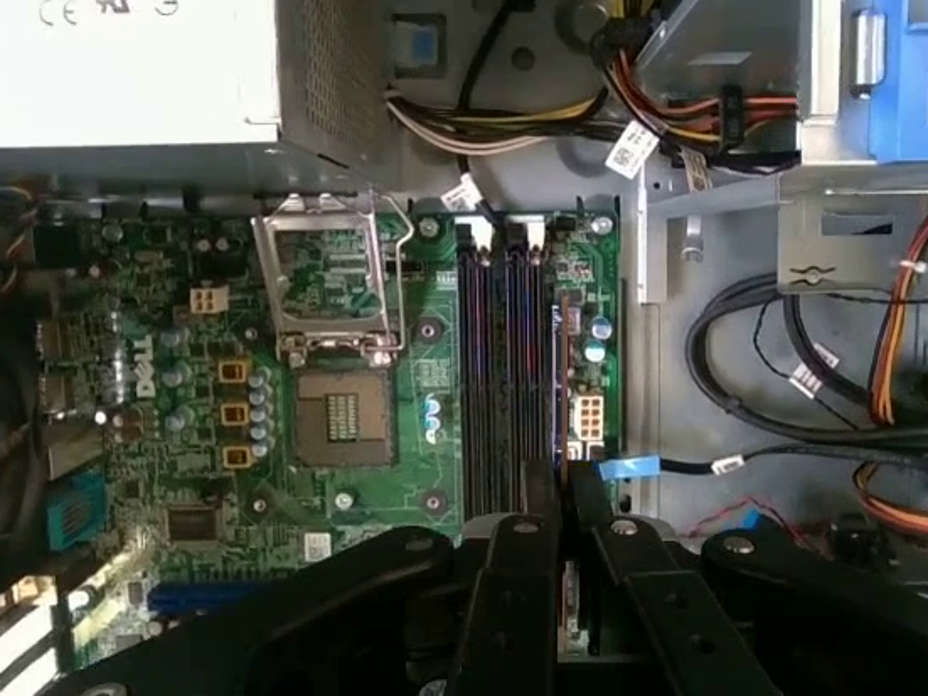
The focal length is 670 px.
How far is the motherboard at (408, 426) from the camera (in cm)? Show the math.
Physical size ≈ 22.1 cm
Edges: (103, 441), (619, 416)
Size in pixels = √((619 - 103)² + (441 - 416)²) = 517 px
Depth = focal length × physical size / size in pixels = 670 × 22.1 / 517 = 28.6 cm
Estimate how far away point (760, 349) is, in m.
0.297
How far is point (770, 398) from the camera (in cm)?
29.9
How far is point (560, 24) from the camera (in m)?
0.280
